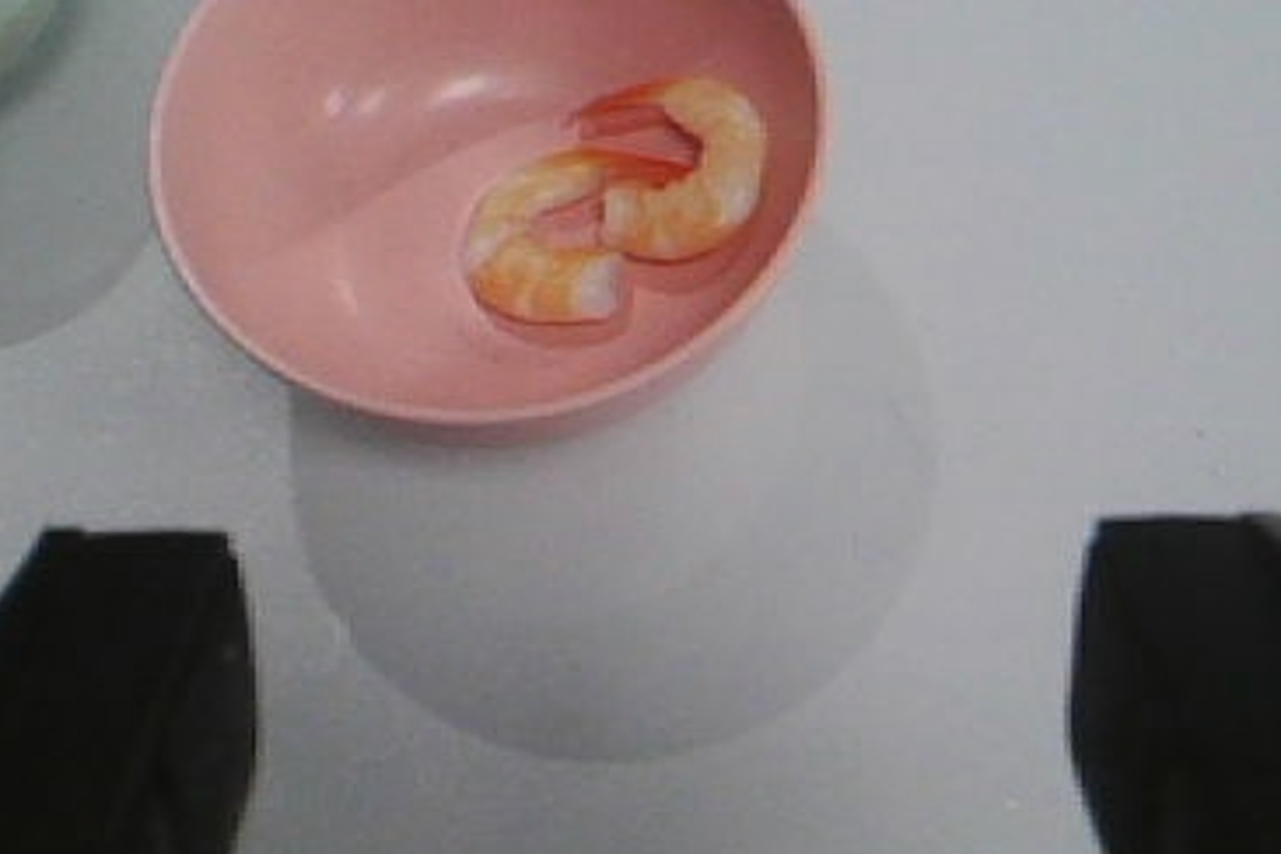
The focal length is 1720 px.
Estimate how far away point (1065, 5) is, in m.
0.418
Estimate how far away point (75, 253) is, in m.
0.393
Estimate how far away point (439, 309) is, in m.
0.371
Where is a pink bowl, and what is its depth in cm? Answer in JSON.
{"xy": [407, 40], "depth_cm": 38.6}
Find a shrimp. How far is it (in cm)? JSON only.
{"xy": [656, 222], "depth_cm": 36.6}
